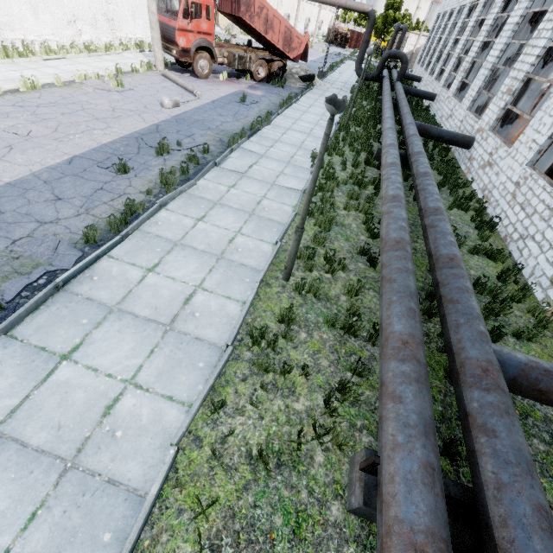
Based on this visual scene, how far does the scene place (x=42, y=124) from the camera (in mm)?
8953

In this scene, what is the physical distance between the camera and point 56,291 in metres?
4.67

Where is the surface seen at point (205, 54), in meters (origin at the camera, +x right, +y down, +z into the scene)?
(-4.23, -13.14, 16.39)

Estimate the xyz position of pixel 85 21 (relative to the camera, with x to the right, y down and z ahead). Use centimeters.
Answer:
(-1181, -1583, 1714)

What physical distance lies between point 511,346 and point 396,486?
490 cm

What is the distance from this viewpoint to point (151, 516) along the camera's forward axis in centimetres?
294

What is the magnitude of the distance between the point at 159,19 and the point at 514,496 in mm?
22943

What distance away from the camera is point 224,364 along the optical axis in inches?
164

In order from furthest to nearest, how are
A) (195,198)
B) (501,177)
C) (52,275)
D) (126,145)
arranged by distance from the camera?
(501,177), (126,145), (195,198), (52,275)

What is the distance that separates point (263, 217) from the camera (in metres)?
7.42

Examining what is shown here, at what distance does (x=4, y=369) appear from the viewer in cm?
366

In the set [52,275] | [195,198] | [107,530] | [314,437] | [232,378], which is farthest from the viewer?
[195,198]

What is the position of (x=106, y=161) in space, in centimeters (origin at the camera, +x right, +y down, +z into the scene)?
(-494, -335, 804)

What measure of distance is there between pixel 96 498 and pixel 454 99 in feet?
80.5

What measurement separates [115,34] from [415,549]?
2846 cm

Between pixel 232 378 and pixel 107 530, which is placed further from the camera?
pixel 232 378

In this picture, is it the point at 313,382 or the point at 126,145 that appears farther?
the point at 126,145

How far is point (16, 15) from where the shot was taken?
1388 cm

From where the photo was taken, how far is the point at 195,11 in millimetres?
51688

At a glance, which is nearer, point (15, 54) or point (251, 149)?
point (251, 149)

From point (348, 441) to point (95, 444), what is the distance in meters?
3.08

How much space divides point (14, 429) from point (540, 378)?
6.60m

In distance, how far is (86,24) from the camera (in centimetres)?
1725
